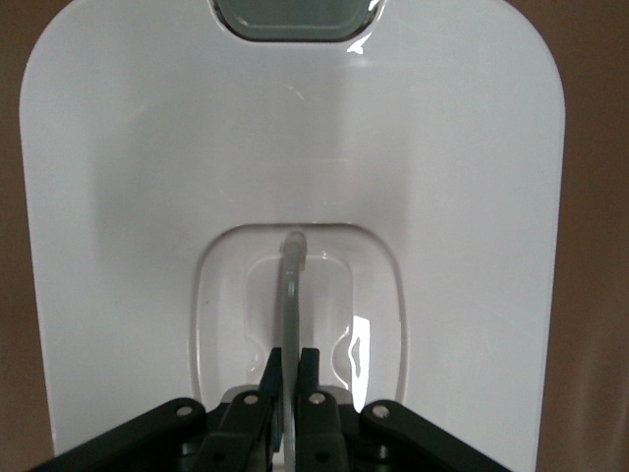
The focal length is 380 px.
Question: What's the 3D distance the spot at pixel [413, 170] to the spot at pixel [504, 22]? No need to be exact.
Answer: It comes to 7 centimetres.

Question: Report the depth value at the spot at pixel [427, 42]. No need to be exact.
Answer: The spot at pixel [427, 42] sits about 15 centimetres away.

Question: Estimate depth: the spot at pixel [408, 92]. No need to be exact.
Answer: That's 15 centimetres.

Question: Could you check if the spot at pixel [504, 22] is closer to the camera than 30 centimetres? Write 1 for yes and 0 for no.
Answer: 1

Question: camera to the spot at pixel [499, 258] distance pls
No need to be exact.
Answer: Looks like 16 centimetres.

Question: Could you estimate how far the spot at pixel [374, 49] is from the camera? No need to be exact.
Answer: Close to 15 centimetres.

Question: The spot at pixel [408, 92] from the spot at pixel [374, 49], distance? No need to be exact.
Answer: I'd say 2 centimetres.

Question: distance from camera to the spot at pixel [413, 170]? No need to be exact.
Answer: 16 centimetres, roughly.

